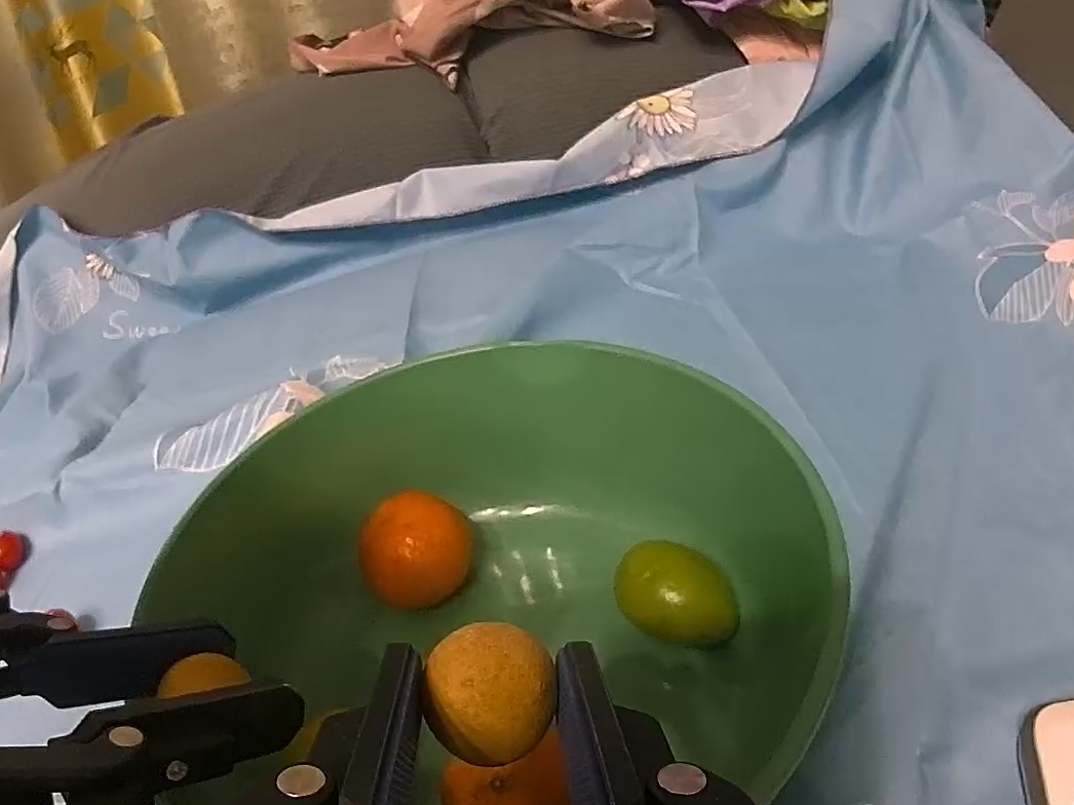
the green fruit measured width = 32 millimetres
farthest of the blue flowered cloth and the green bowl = the blue flowered cloth
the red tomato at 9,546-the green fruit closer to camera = the green fruit
